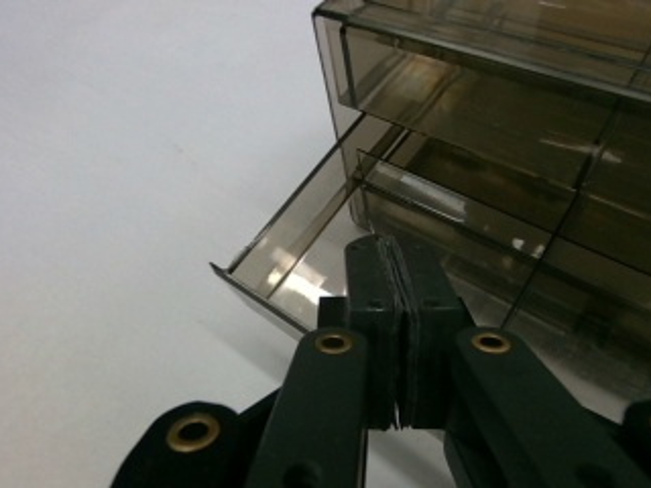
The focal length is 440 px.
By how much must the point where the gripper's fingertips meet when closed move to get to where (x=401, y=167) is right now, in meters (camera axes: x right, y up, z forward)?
(0.014, 0.034, 0.047)

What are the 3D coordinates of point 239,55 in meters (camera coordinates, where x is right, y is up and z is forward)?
(-0.059, 0.129, 0.305)

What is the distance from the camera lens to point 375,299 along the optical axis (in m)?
0.081

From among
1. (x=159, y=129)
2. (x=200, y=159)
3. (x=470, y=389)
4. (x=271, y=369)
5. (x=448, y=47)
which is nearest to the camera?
(x=470, y=389)

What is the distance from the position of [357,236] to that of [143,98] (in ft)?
0.614

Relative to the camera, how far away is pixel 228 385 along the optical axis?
7.03 inches

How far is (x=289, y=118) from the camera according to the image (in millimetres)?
260

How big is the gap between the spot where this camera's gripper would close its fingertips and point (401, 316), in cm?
3.2

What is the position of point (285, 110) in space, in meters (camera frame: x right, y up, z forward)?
(-0.023, 0.080, 0.265)

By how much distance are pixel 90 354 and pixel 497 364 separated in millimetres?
187

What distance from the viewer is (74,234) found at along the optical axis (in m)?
0.239

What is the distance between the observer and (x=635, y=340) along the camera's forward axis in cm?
14.2

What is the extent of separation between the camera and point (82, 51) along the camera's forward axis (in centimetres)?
34.3

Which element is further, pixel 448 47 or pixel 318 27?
pixel 318 27

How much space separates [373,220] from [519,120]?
91mm

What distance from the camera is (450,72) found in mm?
111

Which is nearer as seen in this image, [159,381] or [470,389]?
[470,389]

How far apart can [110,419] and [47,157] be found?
18.1 centimetres

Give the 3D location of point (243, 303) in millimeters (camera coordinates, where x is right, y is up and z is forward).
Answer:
(-36, -27, 198)

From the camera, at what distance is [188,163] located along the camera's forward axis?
0.254 m

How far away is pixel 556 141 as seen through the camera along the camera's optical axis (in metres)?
0.107

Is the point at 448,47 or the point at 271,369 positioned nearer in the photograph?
the point at 448,47

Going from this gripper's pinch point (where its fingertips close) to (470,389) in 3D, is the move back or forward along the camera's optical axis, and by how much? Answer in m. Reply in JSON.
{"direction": "back", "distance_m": 0.049}

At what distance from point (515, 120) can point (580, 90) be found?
19mm

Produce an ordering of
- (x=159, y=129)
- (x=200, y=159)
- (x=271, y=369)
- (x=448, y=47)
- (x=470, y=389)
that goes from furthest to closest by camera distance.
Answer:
(x=159, y=129) > (x=200, y=159) > (x=271, y=369) > (x=448, y=47) > (x=470, y=389)

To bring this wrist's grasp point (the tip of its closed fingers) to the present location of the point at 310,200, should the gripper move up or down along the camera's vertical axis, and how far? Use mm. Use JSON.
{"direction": "up", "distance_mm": 21}

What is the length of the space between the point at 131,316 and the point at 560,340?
18.2 cm
